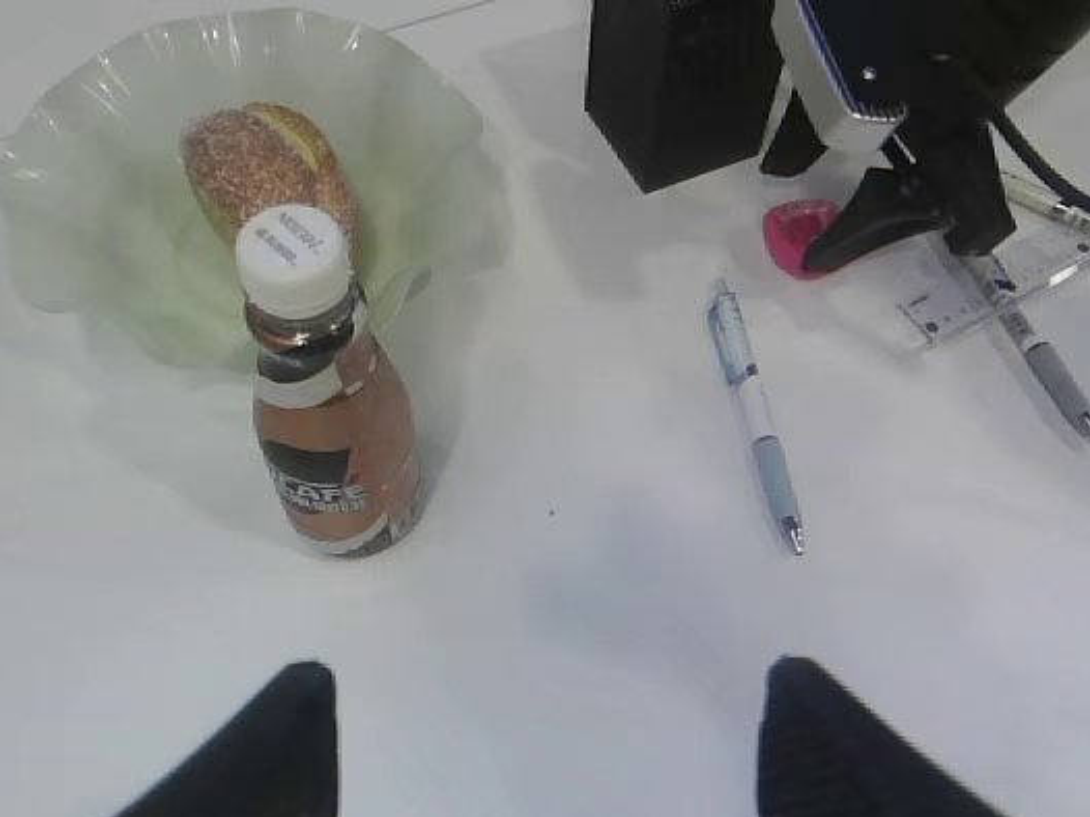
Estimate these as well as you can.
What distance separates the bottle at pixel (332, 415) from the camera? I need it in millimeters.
The depth is 342 millimeters.
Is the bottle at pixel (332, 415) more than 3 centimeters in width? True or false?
True.
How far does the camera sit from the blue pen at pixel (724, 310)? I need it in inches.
Roughly 19.1 inches.
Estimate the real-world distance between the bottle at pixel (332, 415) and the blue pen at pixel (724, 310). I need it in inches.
~8.7 inches
